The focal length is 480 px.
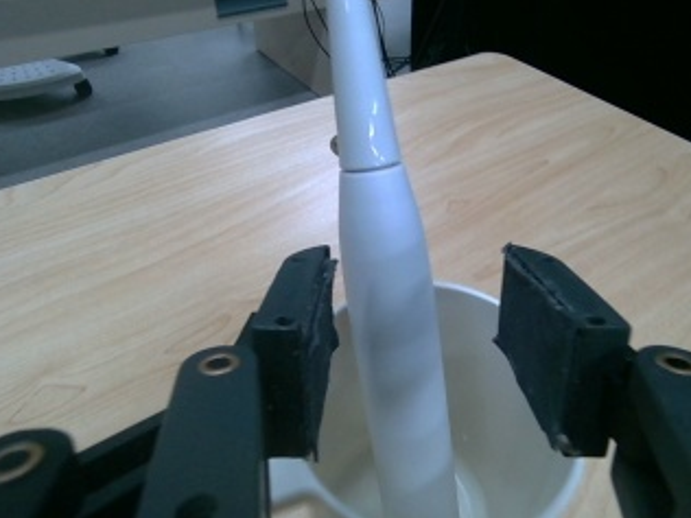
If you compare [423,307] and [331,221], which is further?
[331,221]

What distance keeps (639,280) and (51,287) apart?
1.136ft

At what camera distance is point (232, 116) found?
1596 millimetres

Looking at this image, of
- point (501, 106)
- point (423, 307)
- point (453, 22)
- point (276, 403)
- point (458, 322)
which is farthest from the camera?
point (453, 22)

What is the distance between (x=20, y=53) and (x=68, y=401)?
1194 mm

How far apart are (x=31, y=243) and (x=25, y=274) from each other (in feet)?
0.085

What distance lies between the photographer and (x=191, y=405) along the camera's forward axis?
0.203 feet

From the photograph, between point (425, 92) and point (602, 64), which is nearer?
point (425, 92)

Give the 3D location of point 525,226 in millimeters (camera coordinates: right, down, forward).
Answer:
(123, -22, 318)

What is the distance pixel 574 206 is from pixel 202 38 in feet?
6.885

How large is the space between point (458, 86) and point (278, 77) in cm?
147.6

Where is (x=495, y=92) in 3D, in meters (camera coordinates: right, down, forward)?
(0.146, -0.162, 0.456)

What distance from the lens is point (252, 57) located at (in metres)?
1.920

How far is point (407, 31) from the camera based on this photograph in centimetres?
141.4

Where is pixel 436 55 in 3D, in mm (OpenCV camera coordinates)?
(263, -589, 1359)

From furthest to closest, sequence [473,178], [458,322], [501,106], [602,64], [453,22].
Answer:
[453,22]
[602,64]
[501,106]
[473,178]
[458,322]

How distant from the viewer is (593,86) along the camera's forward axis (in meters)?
1.078

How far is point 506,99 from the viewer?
447 millimetres

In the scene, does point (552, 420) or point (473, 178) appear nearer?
point (552, 420)

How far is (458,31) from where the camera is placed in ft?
4.371

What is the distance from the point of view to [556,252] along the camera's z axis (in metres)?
0.300

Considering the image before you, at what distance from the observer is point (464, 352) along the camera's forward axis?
15.9cm

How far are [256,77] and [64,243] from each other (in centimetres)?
166.3
